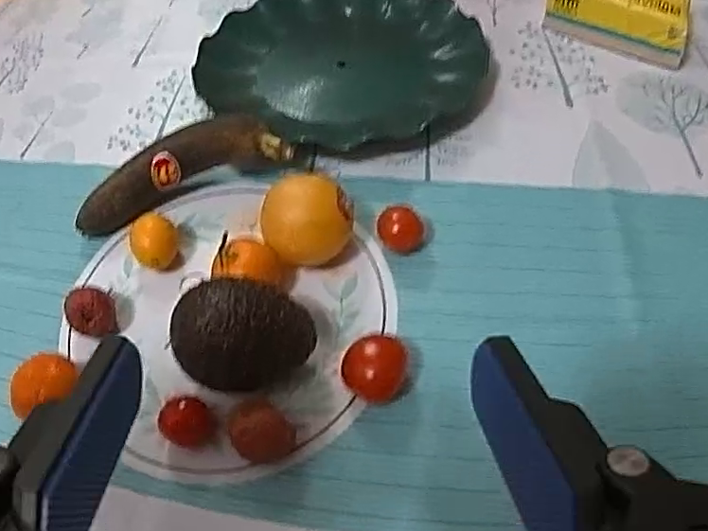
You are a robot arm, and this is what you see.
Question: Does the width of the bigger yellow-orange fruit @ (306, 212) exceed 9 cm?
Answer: no

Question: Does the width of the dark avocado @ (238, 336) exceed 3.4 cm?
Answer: yes

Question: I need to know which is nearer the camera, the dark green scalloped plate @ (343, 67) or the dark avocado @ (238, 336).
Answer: The dark avocado.

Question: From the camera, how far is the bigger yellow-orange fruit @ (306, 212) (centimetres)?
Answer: The camera is 32.0 cm from the bigger yellow-orange fruit @ (306, 212).

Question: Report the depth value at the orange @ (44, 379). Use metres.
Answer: It's 0.271 m away.

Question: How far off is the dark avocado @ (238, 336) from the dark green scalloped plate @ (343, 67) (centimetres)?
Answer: That's roughly 27.6 cm.

